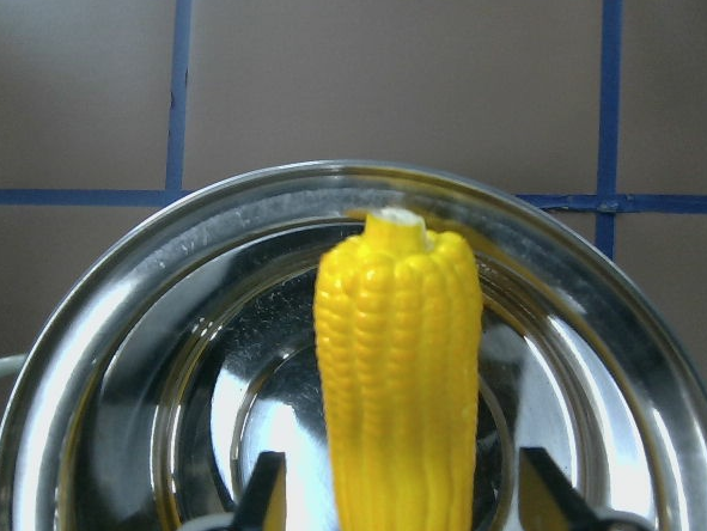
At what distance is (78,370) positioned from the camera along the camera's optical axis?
7.69 inches

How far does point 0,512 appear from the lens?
18.9 centimetres

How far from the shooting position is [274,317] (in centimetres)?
26.6

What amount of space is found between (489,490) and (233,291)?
149mm

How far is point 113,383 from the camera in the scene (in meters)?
0.21

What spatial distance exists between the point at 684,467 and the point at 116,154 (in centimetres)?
32.2

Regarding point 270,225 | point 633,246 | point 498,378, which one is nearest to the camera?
point 270,225

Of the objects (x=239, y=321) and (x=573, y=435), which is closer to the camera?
(x=573, y=435)

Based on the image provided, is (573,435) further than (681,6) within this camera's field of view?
No

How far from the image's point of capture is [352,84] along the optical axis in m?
0.32

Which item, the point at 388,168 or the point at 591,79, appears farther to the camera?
the point at 591,79

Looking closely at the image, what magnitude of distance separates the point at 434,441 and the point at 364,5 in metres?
0.25

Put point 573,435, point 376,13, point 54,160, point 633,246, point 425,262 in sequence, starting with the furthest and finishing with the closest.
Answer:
1. point 54,160
2. point 376,13
3. point 633,246
4. point 573,435
5. point 425,262

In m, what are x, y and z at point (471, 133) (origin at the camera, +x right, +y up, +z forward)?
(0.065, 0.073, 0.308)

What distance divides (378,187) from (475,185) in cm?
3.2

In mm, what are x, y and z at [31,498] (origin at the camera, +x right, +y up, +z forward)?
(-112, -81, 192)

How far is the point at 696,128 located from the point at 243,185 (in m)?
0.25

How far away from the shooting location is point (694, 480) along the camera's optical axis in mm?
171

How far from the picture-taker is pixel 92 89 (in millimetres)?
339

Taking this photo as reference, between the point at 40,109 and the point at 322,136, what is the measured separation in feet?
0.58

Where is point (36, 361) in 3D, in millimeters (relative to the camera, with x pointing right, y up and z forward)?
(-109, -33, 190)

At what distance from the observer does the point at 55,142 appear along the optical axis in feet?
1.12

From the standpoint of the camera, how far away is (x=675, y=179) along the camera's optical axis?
29.2 cm
